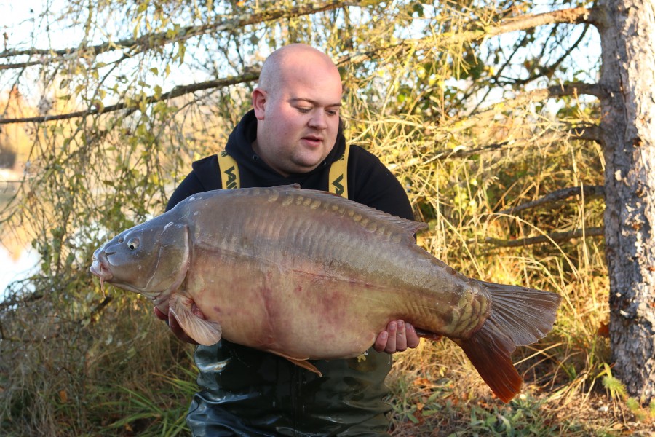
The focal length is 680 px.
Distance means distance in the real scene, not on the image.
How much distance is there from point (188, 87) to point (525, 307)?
2.88m

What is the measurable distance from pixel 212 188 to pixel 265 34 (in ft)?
7.62

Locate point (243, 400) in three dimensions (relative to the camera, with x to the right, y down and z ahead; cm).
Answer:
(-28, 61, 228)

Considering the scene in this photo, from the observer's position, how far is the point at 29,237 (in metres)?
4.12

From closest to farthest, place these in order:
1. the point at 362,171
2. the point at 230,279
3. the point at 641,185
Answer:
the point at 230,279
the point at 362,171
the point at 641,185

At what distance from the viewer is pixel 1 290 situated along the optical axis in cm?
556

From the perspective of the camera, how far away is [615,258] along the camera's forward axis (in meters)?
3.71

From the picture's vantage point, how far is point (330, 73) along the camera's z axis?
2344 millimetres

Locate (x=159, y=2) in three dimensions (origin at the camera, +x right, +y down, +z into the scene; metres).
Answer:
(-0.94, -1.21, 3.80)

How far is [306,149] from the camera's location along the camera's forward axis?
2.33 metres

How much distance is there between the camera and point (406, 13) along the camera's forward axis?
12.9 feet

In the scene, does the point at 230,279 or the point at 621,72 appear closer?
the point at 230,279

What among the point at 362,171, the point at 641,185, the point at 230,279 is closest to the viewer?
the point at 230,279

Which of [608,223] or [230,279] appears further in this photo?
[608,223]

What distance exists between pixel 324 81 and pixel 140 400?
7.94 feet

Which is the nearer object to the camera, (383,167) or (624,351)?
(383,167)

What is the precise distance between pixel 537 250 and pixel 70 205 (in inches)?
120

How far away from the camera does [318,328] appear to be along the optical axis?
187cm

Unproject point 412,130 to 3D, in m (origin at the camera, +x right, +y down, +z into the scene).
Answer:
(0.51, -0.53, 4.09)

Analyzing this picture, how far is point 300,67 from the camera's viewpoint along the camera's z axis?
2342 millimetres

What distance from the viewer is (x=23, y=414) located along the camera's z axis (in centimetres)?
376

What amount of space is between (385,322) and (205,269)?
0.52m

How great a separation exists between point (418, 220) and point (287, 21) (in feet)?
4.98
